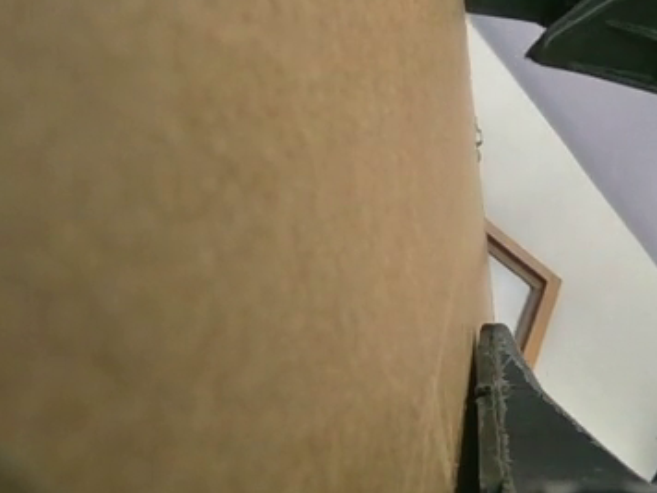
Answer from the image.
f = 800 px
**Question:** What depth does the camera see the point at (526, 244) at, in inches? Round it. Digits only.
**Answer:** 32

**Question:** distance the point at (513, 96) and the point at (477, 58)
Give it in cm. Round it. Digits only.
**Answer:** 6

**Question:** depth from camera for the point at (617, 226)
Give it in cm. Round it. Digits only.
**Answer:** 91

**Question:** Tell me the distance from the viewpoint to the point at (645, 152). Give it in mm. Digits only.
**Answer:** 930

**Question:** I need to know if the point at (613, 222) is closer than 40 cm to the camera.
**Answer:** No.

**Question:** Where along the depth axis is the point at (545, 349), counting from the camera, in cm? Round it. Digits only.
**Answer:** 76

